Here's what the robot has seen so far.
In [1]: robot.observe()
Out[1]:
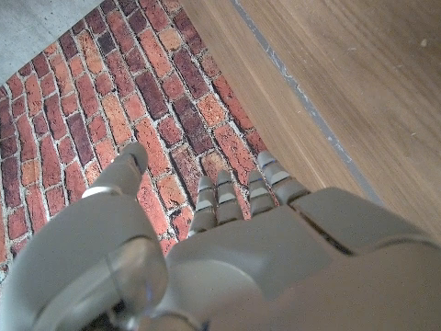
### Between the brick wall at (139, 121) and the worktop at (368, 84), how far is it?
572 millimetres

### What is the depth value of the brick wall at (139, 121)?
618 millimetres

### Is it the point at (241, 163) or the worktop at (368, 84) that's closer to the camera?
The worktop at (368, 84)

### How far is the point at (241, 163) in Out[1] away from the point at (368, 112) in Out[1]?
352 millimetres

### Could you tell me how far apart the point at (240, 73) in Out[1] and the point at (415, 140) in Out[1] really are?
357 millimetres

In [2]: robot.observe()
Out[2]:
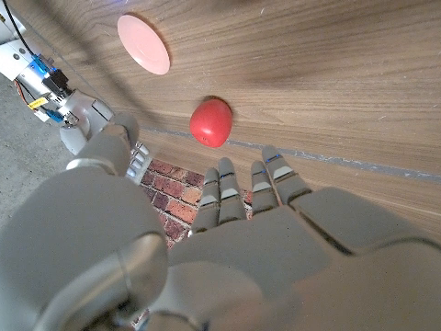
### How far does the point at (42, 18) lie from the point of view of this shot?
417 millimetres

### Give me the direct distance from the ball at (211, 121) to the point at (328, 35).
183 millimetres

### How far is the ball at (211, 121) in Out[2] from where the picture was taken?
345 millimetres

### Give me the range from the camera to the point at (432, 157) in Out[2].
281 millimetres

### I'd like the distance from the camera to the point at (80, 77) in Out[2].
573 millimetres

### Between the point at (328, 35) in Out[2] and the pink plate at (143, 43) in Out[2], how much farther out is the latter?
113 millimetres

